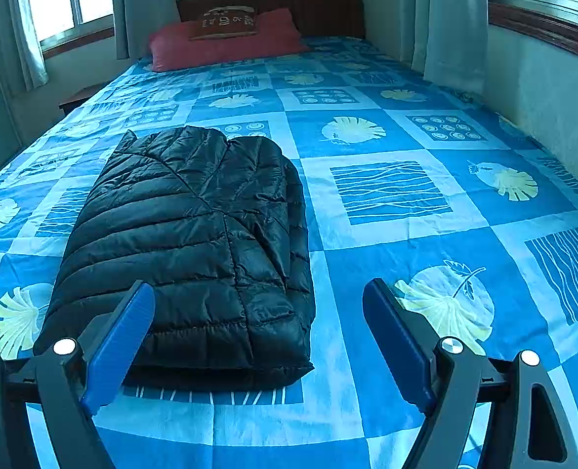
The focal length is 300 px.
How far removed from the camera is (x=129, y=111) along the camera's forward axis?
0.790 metres

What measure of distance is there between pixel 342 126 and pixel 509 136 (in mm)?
425

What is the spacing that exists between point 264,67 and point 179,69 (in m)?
0.458

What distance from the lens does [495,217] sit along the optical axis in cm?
37.3

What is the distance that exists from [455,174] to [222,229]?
41.8cm

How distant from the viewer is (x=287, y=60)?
1.152 metres

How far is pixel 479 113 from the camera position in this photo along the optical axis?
65.8cm

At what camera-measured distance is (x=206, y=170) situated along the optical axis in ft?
1.091

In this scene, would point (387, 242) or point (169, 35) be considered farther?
point (169, 35)

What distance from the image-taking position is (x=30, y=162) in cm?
57.9

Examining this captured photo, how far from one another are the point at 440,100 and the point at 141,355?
2.917ft

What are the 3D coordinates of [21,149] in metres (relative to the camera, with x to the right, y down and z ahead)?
(-2.323, -0.687, 1.798)

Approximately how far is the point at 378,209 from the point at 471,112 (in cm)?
53.2

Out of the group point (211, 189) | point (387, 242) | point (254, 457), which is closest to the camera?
point (254, 457)

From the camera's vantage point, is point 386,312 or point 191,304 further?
point 191,304

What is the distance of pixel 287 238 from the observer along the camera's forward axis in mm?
269

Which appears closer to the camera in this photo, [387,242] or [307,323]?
[307,323]

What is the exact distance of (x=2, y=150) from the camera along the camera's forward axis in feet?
5.172

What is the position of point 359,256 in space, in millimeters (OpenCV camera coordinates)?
(82, 27, 349)

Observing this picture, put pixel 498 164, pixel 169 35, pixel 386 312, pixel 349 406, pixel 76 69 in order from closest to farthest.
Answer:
1. pixel 386 312
2. pixel 349 406
3. pixel 498 164
4. pixel 169 35
5. pixel 76 69

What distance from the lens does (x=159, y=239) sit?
239 millimetres

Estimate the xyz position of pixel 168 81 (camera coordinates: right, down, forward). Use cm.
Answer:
(-48.2, -61.4, 104.4)

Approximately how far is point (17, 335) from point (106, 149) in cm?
48.5
